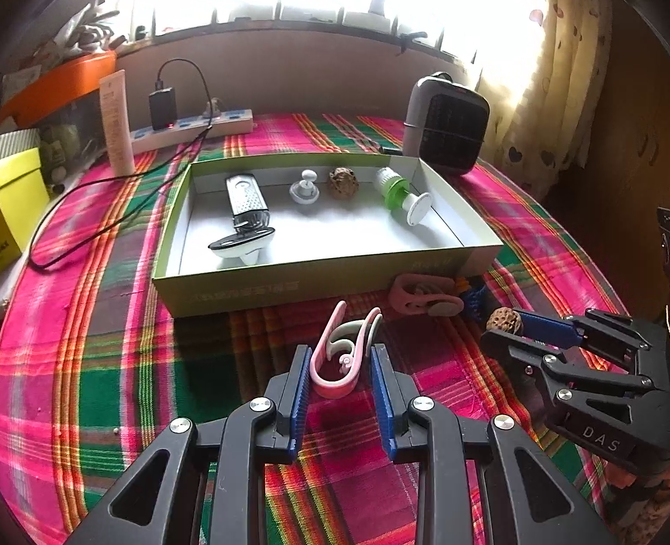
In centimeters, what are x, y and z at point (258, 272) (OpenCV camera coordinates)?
(-3.9, 0.0, 13.2)

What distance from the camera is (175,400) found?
0.111 m

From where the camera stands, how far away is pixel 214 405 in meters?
0.114

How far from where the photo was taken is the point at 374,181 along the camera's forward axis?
0.840 ft

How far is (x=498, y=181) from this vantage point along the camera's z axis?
38.7cm

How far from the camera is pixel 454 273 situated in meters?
0.186

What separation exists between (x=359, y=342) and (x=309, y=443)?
0.181 ft

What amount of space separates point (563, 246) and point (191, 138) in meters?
0.579

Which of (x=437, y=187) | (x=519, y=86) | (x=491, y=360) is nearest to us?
(x=491, y=360)

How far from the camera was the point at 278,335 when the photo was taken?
14.6cm

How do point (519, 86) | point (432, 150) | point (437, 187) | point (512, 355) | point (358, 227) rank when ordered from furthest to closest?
1. point (519, 86)
2. point (432, 150)
3. point (437, 187)
4. point (358, 227)
5. point (512, 355)

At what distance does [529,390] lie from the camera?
0.135 meters

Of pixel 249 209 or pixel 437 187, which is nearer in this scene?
pixel 249 209

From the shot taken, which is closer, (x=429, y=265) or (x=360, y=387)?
(x=360, y=387)

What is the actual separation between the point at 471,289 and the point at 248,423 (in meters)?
0.156

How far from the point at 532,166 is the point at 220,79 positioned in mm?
898

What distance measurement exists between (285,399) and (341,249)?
136 millimetres

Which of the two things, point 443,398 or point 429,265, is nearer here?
point 443,398

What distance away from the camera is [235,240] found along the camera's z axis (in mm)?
160

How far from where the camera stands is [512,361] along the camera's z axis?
0.385 ft

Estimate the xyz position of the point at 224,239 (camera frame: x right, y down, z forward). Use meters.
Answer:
(-0.073, -0.022, 0.166)

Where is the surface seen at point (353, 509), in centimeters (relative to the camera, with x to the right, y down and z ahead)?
(0.8, 10.7, 8.6)

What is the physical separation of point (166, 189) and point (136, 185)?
5.7 centimetres
